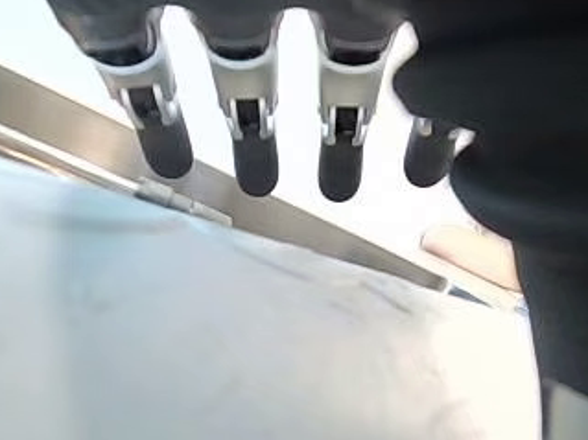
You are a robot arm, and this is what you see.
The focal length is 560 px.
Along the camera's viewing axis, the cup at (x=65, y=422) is 87 millimeters out.
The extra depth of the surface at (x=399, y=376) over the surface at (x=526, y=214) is 56 millimeters.
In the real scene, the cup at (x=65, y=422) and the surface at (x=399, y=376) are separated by 64 millimeters, point to point.
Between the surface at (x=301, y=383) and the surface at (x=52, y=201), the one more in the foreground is the surface at (x=301, y=383).
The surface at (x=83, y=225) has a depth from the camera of 124 millimeters.
